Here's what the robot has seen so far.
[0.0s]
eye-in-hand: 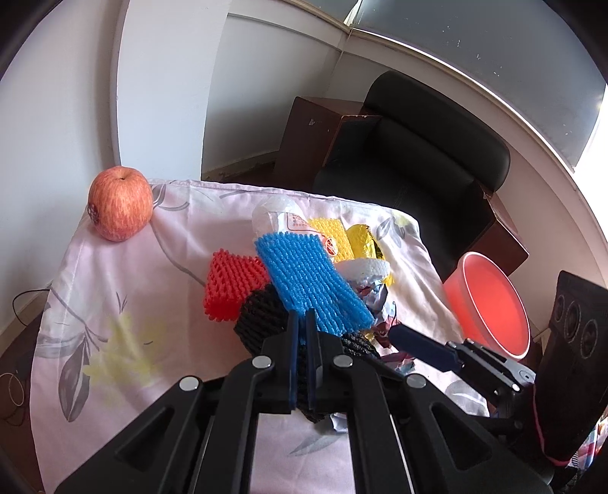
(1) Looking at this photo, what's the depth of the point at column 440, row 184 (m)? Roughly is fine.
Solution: Somewhere near 0.89 meters.
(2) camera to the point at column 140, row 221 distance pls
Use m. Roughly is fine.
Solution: The camera is 0.21 meters from the point at column 140, row 221.
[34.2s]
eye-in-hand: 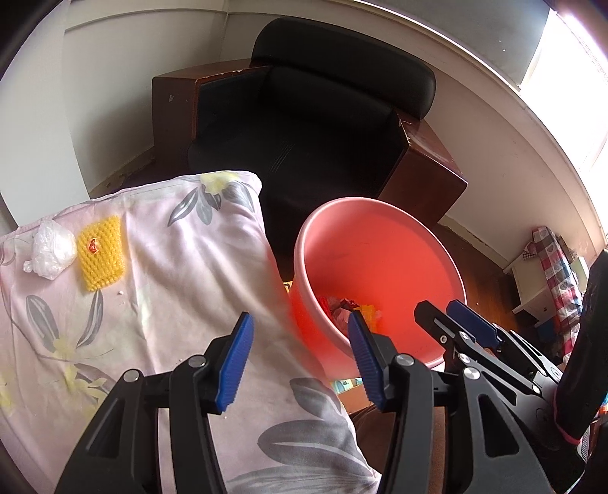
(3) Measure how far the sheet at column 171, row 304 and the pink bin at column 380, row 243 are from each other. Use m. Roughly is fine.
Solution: Looks like 0.30 meters.
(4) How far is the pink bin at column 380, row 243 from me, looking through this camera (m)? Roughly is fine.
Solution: 0.35 meters, roughly.
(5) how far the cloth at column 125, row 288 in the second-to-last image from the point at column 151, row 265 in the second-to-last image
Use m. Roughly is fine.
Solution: Roughly 0.04 meters.
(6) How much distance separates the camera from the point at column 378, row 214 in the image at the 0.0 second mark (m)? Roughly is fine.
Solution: Depth: 0.36 meters.
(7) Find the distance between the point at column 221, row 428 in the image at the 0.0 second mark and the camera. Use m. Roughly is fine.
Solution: The camera is 0.05 meters from the point at column 221, row 428 in the image at the 0.0 second mark.
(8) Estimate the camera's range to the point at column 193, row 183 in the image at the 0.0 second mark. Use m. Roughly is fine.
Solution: It's roughly 0.27 meters from the lens.
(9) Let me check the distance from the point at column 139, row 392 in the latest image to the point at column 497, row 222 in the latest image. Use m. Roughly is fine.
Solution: Roughly 1.73 meters in a straight line.
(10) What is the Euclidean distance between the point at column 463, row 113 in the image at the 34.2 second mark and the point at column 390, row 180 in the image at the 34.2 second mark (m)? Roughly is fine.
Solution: Close to 0.84 meters.
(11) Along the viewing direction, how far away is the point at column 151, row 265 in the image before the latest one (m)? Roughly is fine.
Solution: Depth: 0.20 meters.
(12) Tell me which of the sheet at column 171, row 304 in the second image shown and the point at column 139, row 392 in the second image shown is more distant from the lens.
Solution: The sheet at column 171, row 304 in the second image shown lies farther out.
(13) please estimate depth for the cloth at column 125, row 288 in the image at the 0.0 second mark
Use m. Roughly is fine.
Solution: About 0.18 meters.
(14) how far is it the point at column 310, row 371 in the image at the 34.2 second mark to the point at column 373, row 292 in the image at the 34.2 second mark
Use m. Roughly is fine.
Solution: I get 0.26 meters.
